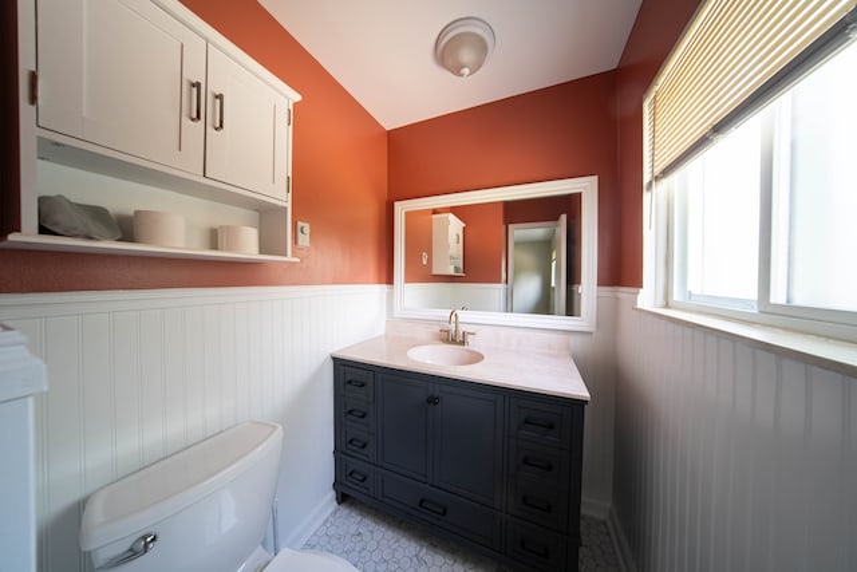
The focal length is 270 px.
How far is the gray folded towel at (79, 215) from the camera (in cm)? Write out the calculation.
Edge pixels: (38, 212), (118, 224)
True size ≈ 19.4 cm
Size in the image = √((118 − 38)² + (224 − 212)²) = 81 px
Depth = focal length × true size / size in the image = 270 × 19.4 / 81 = 64.7 cm
